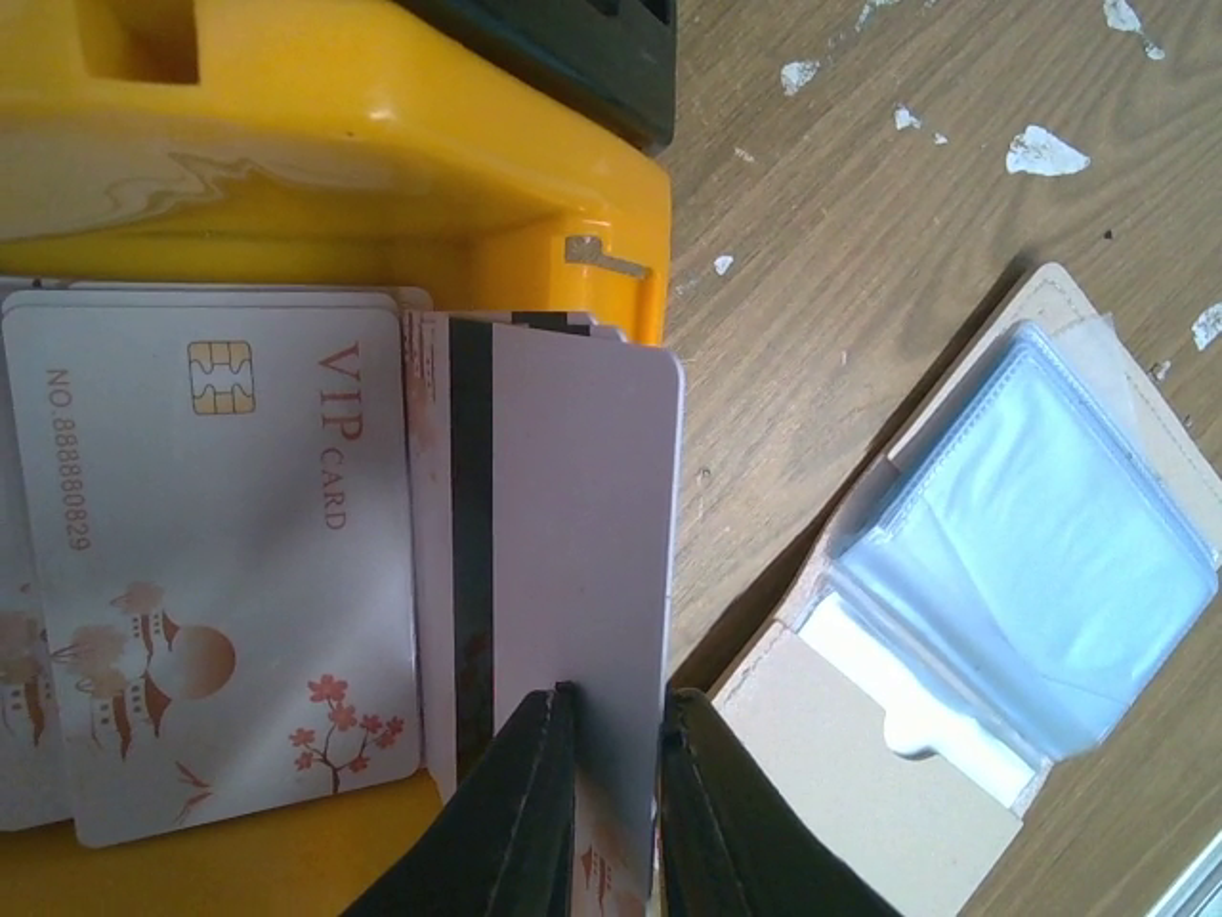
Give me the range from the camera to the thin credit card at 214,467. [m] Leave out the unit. 0.117
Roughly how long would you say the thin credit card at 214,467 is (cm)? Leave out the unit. 8.5
